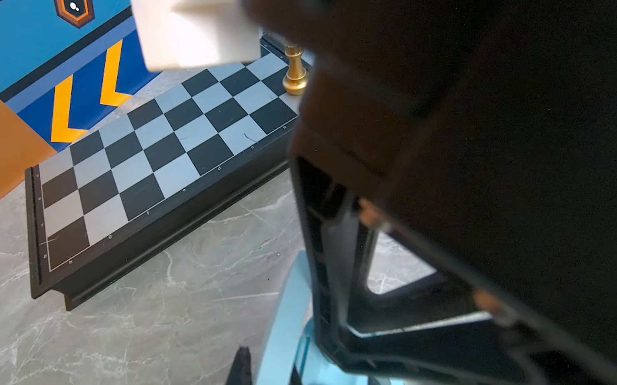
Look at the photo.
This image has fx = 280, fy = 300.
**Question:** Which is at a greater distance from the camera, the open light blue charging case at column 280, row 321 or the spot at column 214, row 161? Format: JSON
**Answer:** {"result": "spot at column 214, row 161"}

**Question:** Could you check if the spot at column 12, row 198 is closer to the camera than 20 in? Format: JSON
**Answer:** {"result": true}

**Question:** Depth comparison between the spot at column 132, row 107 and the spot at column 76, row 284: which is farther? Format: JSON
**Answer:** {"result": "spot at column 132, row 107"}

**Question:** Tell me the distance between the camera and the spot at column 361, row 354. Report lengths in inches. Format: JSON
**Answer:** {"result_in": 3.3}

**Question:** Range to the spot at column 119, row 76 (inches)? Format: JSON
**Answer:** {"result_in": 15.2}

